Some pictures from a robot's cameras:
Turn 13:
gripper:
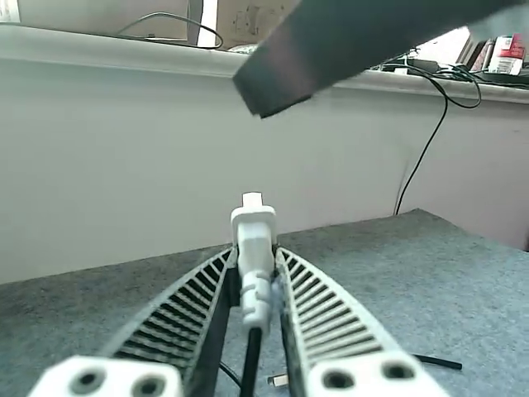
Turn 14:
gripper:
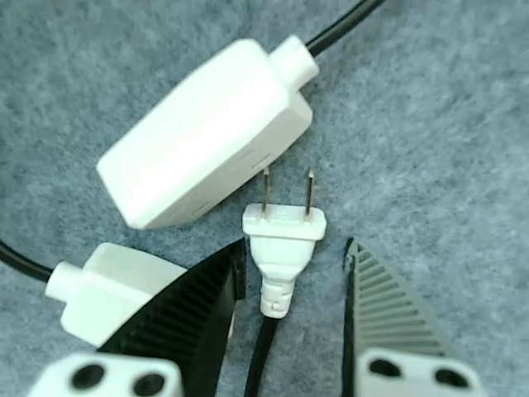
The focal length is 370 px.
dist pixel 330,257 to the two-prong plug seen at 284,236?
distance from pixel 330,257 to the two-prong plug seen at 284,236 is roughly 0.024 m
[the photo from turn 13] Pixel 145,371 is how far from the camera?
Seen from the camera, pixel 145,371 lies at a depth of 0.074 m.
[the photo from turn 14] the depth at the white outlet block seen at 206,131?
The camera is separated from the white outlet block seen at 206,131 by 0.103 m.
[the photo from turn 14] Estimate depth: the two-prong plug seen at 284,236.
Along the camera's viewing axis, the two-prong plug seen at 284,236 is 0.127 m out.
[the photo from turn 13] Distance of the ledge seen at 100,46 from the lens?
The photo places the ledge seen at 100,46 at a depth of 0.376 m.
